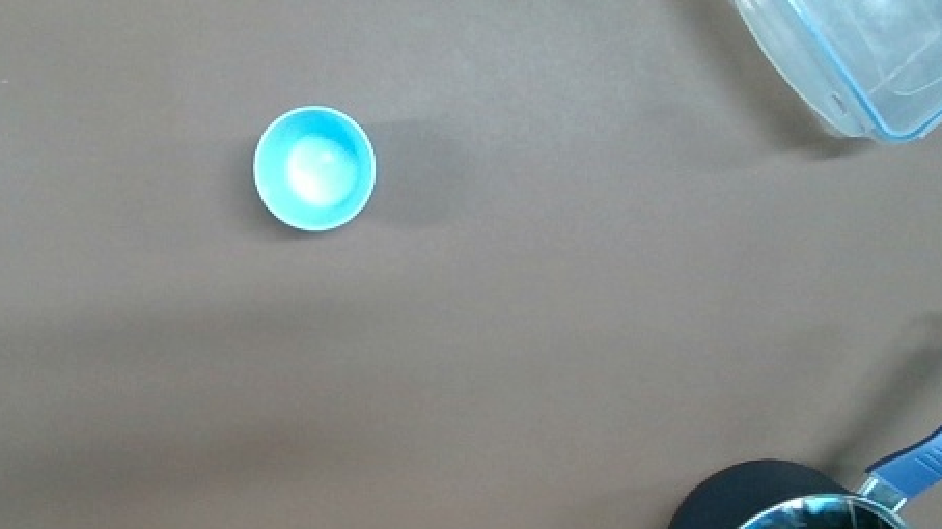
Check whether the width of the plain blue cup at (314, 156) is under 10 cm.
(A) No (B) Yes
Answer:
B
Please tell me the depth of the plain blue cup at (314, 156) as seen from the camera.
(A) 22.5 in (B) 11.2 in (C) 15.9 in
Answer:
A
